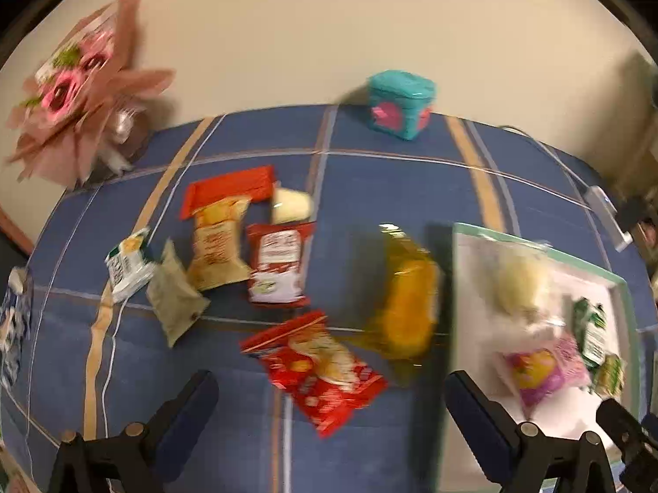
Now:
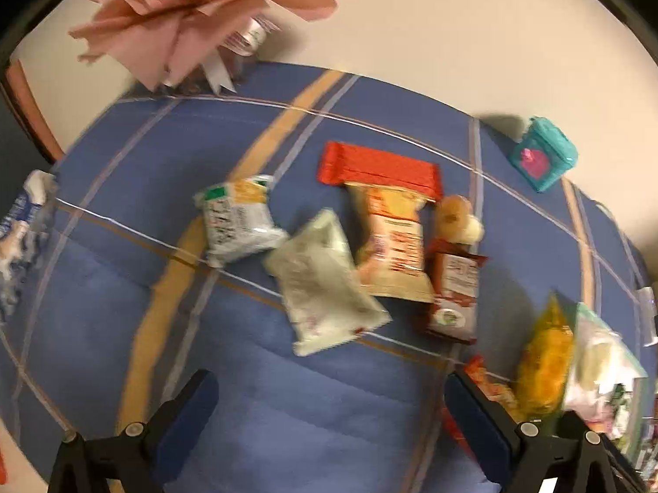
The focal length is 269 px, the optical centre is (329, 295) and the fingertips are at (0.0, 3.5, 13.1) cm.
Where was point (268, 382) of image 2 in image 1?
[154, 373]
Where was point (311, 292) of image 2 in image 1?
[162, 299]
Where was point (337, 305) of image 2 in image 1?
[173, 302]
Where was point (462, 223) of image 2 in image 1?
[275, 204]
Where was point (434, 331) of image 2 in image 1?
[259, 302]
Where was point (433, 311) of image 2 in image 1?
[251, 285]
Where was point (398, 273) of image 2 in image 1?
[214, 264]
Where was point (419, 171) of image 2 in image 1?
[255, 177]
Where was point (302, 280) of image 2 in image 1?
[157, 292]
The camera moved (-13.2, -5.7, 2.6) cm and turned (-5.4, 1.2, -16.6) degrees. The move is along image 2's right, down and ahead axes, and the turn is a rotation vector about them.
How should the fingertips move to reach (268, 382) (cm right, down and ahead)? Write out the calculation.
Match in image 1: (154, 373)
Lens distortion: too large to triangulate
Depth ≈ 17.6 cm
Right of the camera ≈ -4.2 cm
Down from the camera ≈ 6.0 cm
Offset = (right, down, depth) − fingertips = (-4.2, 6.0, 17.6) − (0.0, 3.5, 13.1) = (-4.2, 2.5, 4.5) cm
Between the fingers? no
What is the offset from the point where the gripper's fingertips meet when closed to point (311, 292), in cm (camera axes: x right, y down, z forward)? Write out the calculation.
Match in image 1: (162, 299)
Lens distortion: too large to triangulate
Depth ≈ 17.2 cm
Right of the camera = (x − centre x) × depth / focal length = (311 − 329) × 17.2 / 269 = -1.2 cm
Down from the camera = (y − centre y) × depth / focal length = (292 − 295) × 17.2 / 269 = -0.2 cm
Offset = (right, down, depth) − fingertips = (-1.2, -0.2, 17.2) − (0.0, 3.5, 13.1) = (-1.2, -3.7, 4.1) cm
Between the fingers? no
